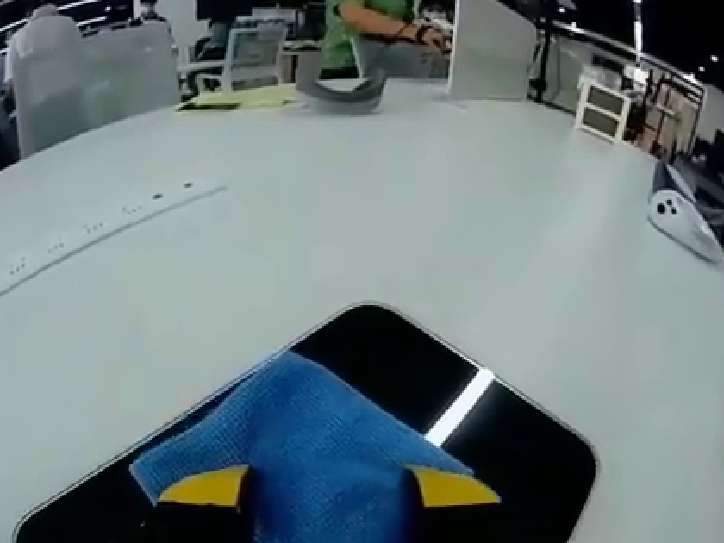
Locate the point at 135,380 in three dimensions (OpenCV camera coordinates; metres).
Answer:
(-0.113, 0.053, 0.151)

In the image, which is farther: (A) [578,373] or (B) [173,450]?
(A) [578,373]

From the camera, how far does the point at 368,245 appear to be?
0.265 m

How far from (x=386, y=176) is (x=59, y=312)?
32.7cm

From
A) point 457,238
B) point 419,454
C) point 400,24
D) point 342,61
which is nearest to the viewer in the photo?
point 419,454

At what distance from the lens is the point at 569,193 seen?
0.427 meters

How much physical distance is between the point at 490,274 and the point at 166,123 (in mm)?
645

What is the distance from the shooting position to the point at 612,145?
3.124ft

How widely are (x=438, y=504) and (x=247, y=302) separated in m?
0.161

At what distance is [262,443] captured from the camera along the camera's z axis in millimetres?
111

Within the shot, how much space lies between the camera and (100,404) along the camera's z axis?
0.136 meters

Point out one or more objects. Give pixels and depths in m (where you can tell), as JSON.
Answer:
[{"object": "big round white table", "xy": [471, 235], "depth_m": 0.294}, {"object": "mirror", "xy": [514, 459]}, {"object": "blue cleaning cloth", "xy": [316, 476], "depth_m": 0.105}]

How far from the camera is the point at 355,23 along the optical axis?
1208 millimetres

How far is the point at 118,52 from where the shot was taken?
2.182ft

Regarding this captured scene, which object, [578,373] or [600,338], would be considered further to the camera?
[600,338]

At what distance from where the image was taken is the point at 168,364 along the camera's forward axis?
0.162 metres

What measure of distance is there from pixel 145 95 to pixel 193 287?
87.3 centimetres

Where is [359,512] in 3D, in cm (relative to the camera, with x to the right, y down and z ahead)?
(0.1, 7.4, 9.5)
